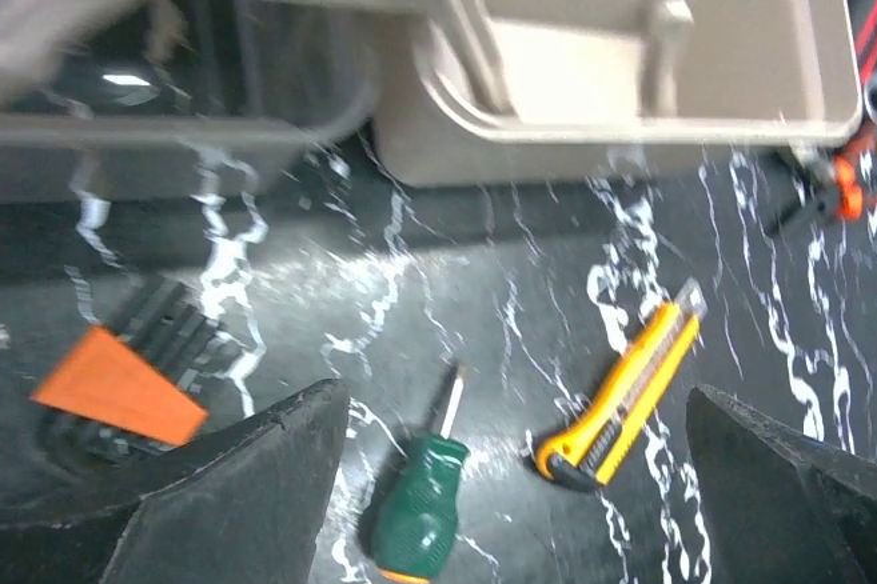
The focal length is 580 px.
Would lining up on the green screwdriver seen at x=418, y=519 mean heading right? Return a boolean.
=> false
Which way should I jog the tool to line it up with the yellow snap-off knife seen at x=578, y=456, left or right?
=> right
please estimate depth for the green screwdriver seen at x=418, y=519
(in millimeters) Leave out the unit.
=> 235
Please estimate how far the yellow snap-off knife seen at x=578, y=456 lies ahead of the gripper tips along its pointing axis. (in millimeters) Leave out the unit.
=> 53
